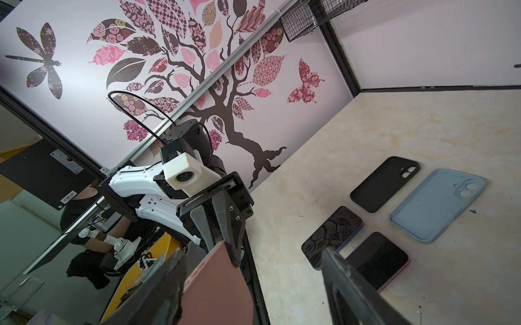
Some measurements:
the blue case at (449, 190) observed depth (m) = 0.341
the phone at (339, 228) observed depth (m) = 0.418
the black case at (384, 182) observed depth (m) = 0.430
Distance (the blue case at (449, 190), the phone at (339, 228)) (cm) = 20.9
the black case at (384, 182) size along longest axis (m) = 0.153
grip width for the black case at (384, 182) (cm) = 7.0
